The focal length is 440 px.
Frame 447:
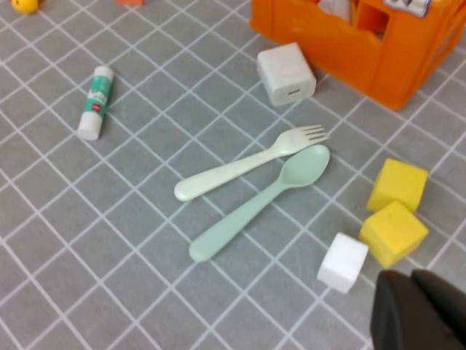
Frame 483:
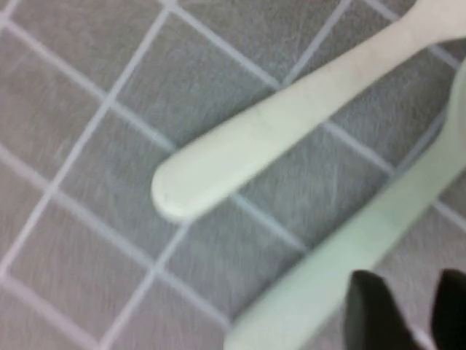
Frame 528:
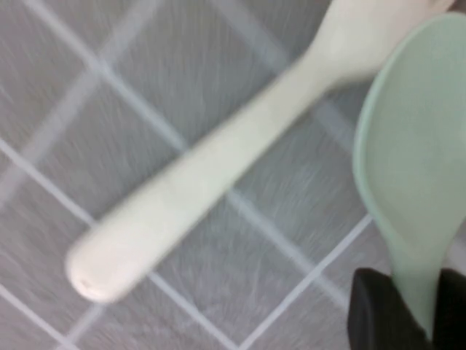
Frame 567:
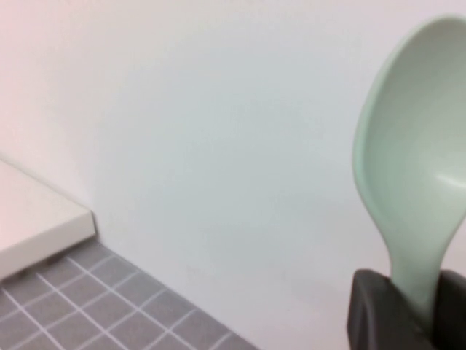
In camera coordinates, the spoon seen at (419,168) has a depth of 12cm.
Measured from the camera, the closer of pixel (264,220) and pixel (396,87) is pixel (396,87).
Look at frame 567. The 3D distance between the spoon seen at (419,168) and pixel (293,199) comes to 20cm.
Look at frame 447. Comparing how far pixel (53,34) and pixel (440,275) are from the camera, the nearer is pixel (440,275).
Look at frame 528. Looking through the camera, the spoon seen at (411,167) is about 12cm away.
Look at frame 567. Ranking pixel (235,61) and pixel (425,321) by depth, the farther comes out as pixel (235,61).
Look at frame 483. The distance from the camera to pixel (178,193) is 16cm.
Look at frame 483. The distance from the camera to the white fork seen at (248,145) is 15cm.
